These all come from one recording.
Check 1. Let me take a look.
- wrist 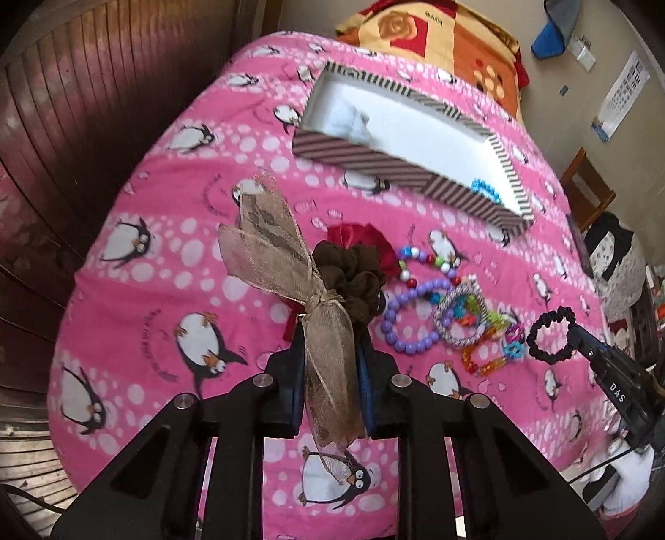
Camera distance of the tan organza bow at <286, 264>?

roughly 10.6 centimetres

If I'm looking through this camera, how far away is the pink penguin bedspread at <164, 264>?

roughly 16.4 centimetres

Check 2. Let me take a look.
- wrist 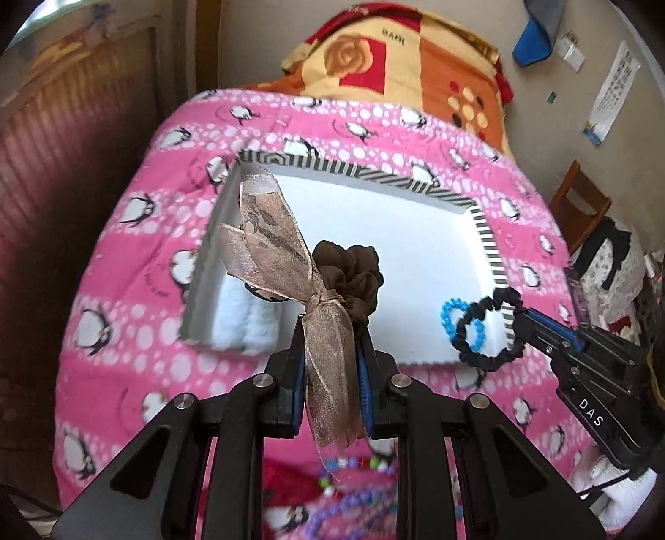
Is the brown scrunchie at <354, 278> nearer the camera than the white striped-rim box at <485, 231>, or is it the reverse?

the brown scrunchie

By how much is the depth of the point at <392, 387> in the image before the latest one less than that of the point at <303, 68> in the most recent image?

35.3 centimetres

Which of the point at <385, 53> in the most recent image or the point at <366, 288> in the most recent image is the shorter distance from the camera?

the point at <366, 288> in the most recent image

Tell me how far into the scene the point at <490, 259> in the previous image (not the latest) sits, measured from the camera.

roughly 26.5 centimetres

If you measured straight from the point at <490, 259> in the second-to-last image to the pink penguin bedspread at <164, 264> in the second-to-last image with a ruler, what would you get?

roughly 32.5 centimetres

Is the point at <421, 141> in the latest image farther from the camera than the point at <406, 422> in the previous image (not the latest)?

yes

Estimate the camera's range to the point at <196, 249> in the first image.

roughly 17.7 centimetres

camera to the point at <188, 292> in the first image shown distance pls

roughly 16.3 centimetres

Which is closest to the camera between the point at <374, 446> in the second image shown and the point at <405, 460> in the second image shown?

the point at <405, 460> in the second image shown

